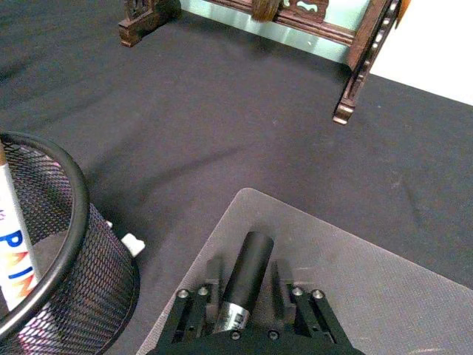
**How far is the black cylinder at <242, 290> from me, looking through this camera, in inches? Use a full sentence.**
The distance from the camera to the black cylinder at <242, 290> is 6.4 in.

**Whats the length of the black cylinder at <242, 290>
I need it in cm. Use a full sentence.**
The object referred to as the black cylinder at <242, 290> is roughly 4.4 cm long.

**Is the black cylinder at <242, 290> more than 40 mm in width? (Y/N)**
N

